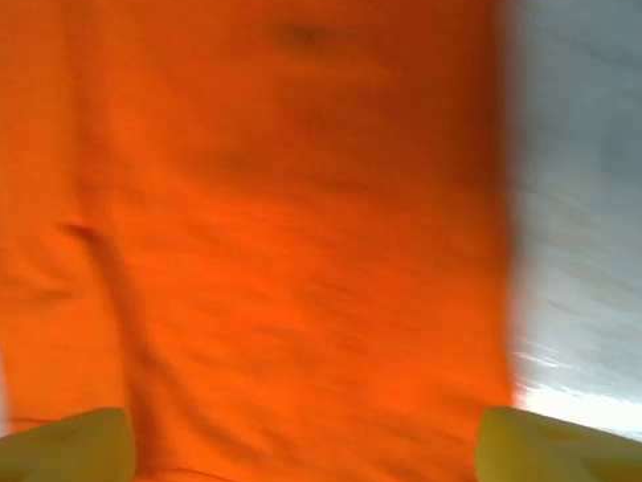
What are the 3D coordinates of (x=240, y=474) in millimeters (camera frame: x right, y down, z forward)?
(-34, 97, 213)

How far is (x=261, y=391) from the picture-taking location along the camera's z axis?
0.654 feet

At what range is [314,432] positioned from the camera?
19.3 cm

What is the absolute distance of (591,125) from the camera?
5.67 inches

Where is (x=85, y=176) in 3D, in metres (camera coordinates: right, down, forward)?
(-0.099, -0.027, 0.212)

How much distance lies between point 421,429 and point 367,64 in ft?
0.39

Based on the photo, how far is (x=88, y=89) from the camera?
0.20m

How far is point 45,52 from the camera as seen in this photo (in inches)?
8.16

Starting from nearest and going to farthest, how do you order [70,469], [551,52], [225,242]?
1. [70,469]
2. [551,52]
3. [225,242]

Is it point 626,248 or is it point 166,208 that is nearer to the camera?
point 626,248

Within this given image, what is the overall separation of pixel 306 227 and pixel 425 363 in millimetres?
59

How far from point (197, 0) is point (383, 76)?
0.236ft

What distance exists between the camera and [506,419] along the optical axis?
0.08m

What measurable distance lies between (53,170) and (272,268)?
11.3cm

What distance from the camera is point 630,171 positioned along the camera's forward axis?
0.467 feet

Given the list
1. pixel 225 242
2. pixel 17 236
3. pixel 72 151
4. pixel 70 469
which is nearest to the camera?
pixel 70 469

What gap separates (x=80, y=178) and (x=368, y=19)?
13.6 cm

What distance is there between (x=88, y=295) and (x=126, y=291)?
2.3 centimetres

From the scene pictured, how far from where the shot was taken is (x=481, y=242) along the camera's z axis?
156mm

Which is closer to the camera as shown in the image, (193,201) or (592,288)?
(592,288)

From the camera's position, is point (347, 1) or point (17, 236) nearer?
point (347, 1)

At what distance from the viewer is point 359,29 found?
0.515ft

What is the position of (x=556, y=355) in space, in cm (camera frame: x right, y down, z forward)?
(7.0, 3.4, 15.7)
